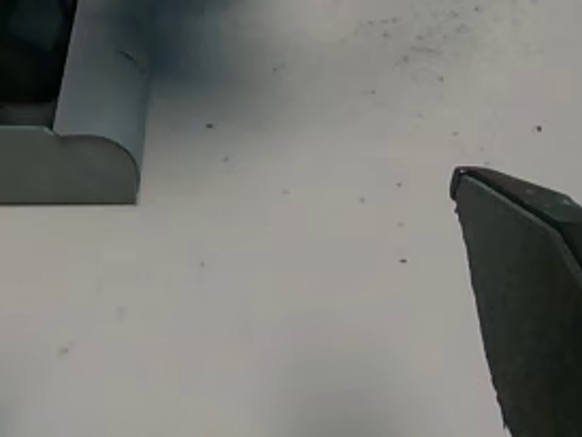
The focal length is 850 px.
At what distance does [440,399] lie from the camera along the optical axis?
184 millimetres

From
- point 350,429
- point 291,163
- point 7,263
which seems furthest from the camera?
point 291,163

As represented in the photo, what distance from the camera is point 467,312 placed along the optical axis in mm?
198

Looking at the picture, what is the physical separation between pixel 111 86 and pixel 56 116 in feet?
0.06

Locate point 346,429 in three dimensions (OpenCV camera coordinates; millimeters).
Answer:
(10, 41, 179)

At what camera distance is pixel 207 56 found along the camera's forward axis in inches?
10.12

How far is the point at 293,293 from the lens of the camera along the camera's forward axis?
0.20 meters

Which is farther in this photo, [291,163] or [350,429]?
[291,163]

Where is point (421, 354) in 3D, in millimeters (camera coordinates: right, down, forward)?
(27, 28, 191)

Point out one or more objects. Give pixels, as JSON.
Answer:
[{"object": "open glasses case", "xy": [120, 28]}]

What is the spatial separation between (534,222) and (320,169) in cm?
12.4

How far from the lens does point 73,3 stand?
24.0cm

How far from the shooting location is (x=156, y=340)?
0.623ft

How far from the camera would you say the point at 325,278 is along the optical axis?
0.20 m

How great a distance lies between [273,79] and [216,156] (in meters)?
0.04

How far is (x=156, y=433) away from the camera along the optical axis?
0.17m

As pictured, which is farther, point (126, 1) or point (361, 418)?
point (126, 1)
